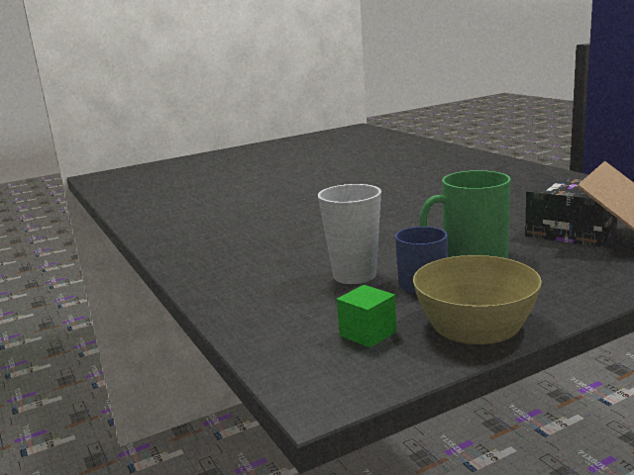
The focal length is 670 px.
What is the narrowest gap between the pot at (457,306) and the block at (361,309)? approx. 22 millimetres
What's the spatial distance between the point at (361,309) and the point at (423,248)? approx. 142 millimetres
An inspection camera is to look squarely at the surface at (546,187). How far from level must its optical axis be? approx. 90 degrees
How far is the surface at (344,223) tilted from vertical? approx. 6 degrees
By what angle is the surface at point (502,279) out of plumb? approx. 20 degrees
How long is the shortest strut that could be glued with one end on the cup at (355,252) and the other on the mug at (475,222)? approx. 56 millimetres
